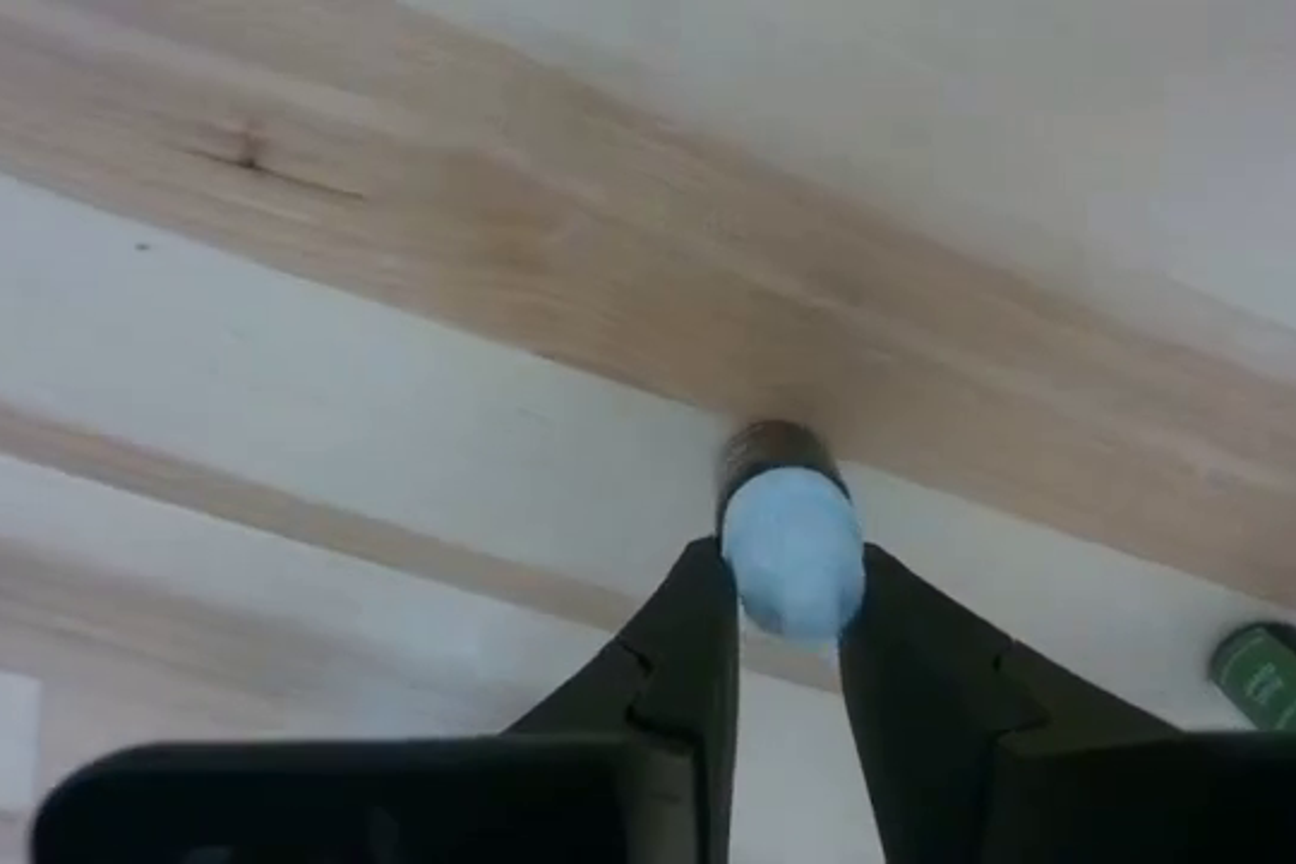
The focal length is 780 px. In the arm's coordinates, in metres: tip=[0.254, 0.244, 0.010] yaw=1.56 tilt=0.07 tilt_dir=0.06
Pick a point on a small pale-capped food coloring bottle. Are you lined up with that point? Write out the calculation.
Small pale-capped food coloring bottle: at (786, 541)
Where the gripper would land: (785, 568)
Offset right in the picture ≈ -0.002 m
Offset up in the picture ≈ 0.013 m
Picture right, in the arm's axes = (cos(yaw), sin(yaw)) = (cos(1.56), sin(1.56)) = (0.011, 1.000)
Picture up, in the arm's axes = (-sin(yaw), cos(yaw)) = (-1.000, 0.011)
Move = offset right × picture right + offset up × picture up = -0.002 × (0.011, 1.000) + 0.013 × (-1.000, 0.011) = (-0.013, -0.002) m
Target = tip + move = (0.254, 0.244) + (-0.013, -0.002) = (0.241, 0.242) m
Length of the move = √((-0.013)² + (-0.002)²) = 0.013 m
Lined up (within 0.02 m)? 0.013 < 0.02, so yes
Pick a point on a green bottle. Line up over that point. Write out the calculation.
Green bottle: at (1285, 678)
Where the gripper would land: (785, 568)
Offset right in the picture ≈ 0.086 m
Offset up in the picture ≈ -0.029 m
Picture right, in the arm's axes = (cos(yaw), sin(yaw)) = (cos(1.56), sin(1.56)) = (0.011, 1.000)
Picture up, in the arm's axes = (-sin(yaw), cos(yaw)) = (-1.000, 0.011)
Move = offset right × picture right + offset up × picture up = 0.086 × (0.011, 1.000) + (-0.029) × (-1.000, 0.011) = (0.030, 0.086) m
Target = tip + move = (0.254, 0.244) + (0.030, 0.086) = (0.284, 0.330) m
Length of the move = √(0.030² + 0.086²) = 0.091 m
Lined up already (within 0.02 m)? 0.091 ≥ 0.02, so no
